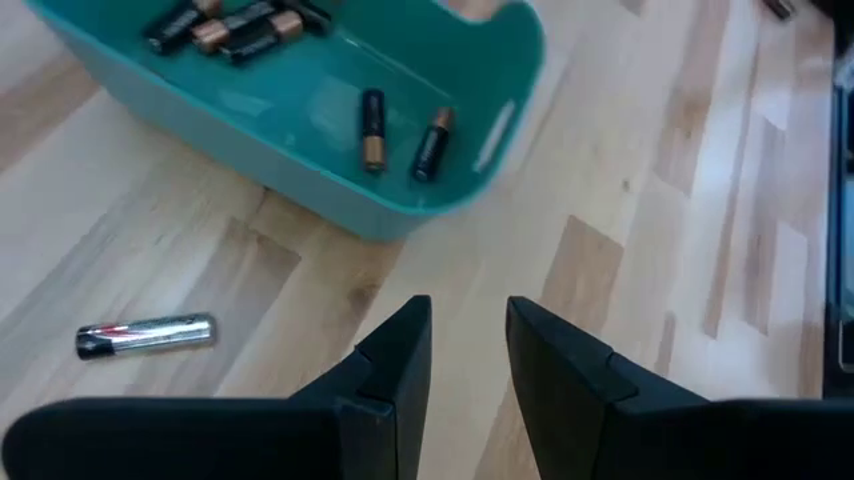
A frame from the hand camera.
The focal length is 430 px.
Query: If a hook dragged the battery near x=170, y=332 horizontally until it reached the nearer side edge of the picture, would it move left or right? Return JSON.
Result: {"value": "left"}
Query: Would a rightward sideways sweep of the gripper, in the camera's view, be the direction that could clip the battery near x=170, y=332? Return JSON.
Result: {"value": "no"}
